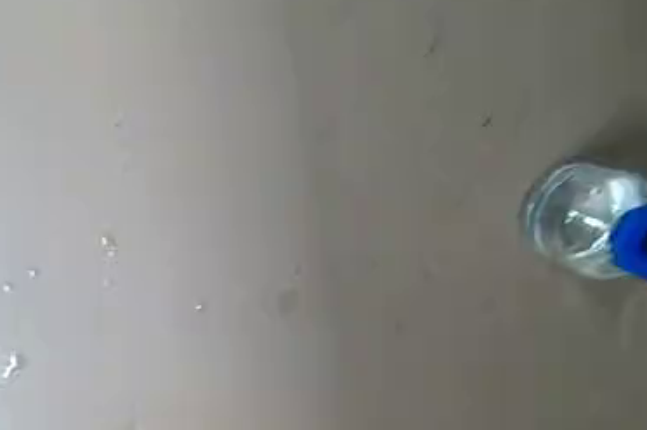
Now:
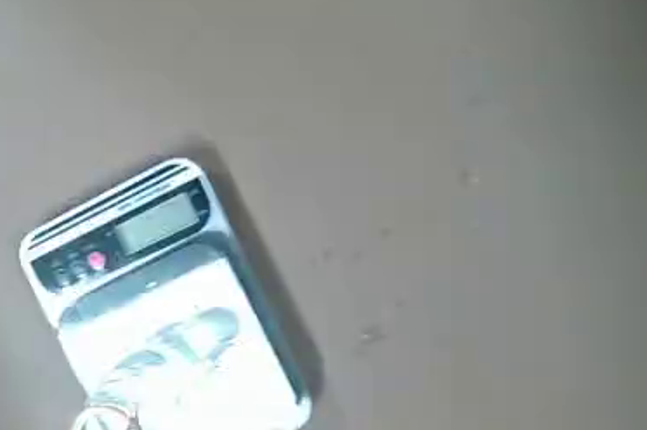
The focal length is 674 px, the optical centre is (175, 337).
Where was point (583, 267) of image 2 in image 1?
[196, 340]
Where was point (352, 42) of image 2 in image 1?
[16, 86]
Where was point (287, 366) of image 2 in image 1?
out of view
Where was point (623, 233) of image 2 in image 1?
[231, 318]
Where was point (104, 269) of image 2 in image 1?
out of view
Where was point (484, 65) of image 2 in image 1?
[131, 139]
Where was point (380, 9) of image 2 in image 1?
[44, 62]
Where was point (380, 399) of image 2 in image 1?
[15, 421]
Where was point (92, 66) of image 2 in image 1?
out of view
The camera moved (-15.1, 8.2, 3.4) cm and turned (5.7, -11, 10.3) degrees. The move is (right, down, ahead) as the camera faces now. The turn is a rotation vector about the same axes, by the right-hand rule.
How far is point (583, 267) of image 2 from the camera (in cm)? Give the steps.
Same point in image 1: (196, 340)
Lens distortion: small
Without the rotation = (196, 340) rotated by (-5.7, 11, -10.3) degrees = (334, 392)
Disparity in x = 334 - 583 = -249 px
Pixels from centre = 334 - 175 = 159 px
Depth = (focal length * move right - pixels from centre * move ahead) / disparity = (674 * (-15.1) - 159 * 3.4) / (-249) = (-10177.4 - 540.6) / (-249) = -10718 / (-249) = 43.0 cm
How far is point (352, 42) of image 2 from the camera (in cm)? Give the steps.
Same point in image 1: (16, 86)
Lens distortion: small
Without the rotation = (16, 86) rotated by (-5.7, 11, -10.3) degrees = (117, 185)
Disparity in x = 117 - 352 = -235 px
Pixels from centre = 117 - 175 = -58 px
Depth = (focal length * move right - pixels from centre * move ahead) / disparity = (674 * (-15.1) - (-58) * 3.4) / (-235) = (-10177.4 - (-197.2)) / (-235) = -9980.2 / (-235) = 42.5 cm
